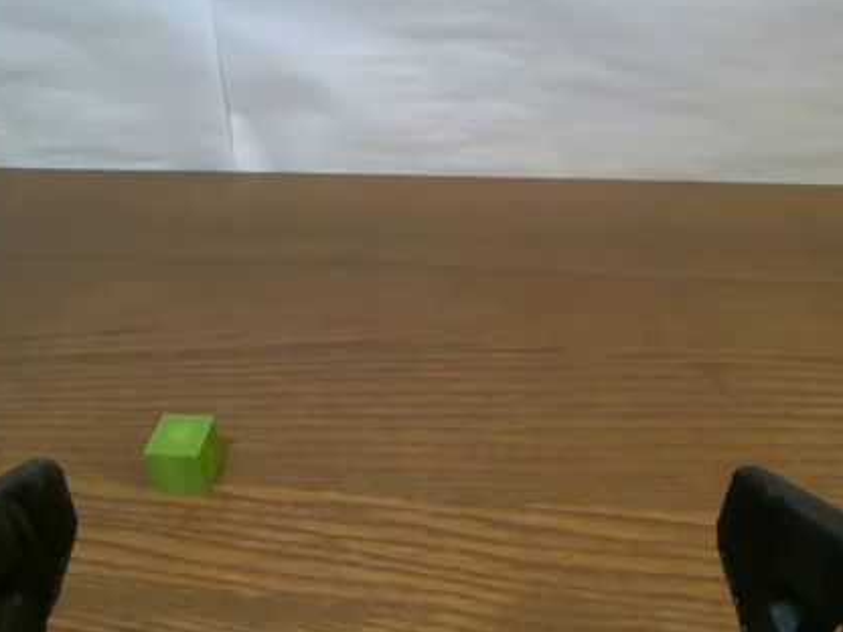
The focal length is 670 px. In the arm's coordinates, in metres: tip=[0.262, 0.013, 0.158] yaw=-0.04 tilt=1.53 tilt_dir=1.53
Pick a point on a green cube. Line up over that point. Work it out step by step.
Green cube: pixel (185, 454)
Where the gripper would land: below the image
Error right in the image ≈ -0.101 m
Error up in the image ≈ 0.153 m
Image right, in the arm's axes = (cos(yaw), sin(yaw)) = (cos(-0.04), sin(-0.04)) = (0.999, -0.040)
Image up, in the arm's axes = (-sin(yaw), cos(yaw)) = (0.040, 0.999)
Move = error right × image right + error up × image up = -0.101 × (0.999, -0.040) + 0.153 × (0.040, 0.999) = (-0.095, 0.157) m
Goal = tip + move = (0.262, 0.013) + (-0.095, 0.157) = (0.167, 0.170) m
Distance to move = √((-0.095)² + 0.157²) = 0.184 m
Lined up already (within 0.02 m)? 0.184 ≥ 0.02, so no
